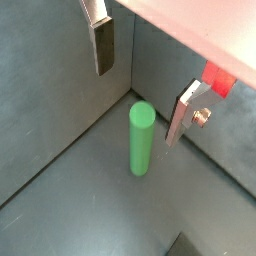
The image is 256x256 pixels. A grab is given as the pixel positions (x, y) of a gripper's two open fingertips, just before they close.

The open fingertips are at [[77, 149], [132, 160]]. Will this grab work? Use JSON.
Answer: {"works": false, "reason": "misses"}

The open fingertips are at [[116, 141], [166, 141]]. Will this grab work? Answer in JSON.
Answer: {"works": true}

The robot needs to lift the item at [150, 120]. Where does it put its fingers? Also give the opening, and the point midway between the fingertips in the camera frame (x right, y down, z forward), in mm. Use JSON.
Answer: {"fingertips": [[121, 131], [160, 136]], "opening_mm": 54, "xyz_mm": [22, 5, 219]}

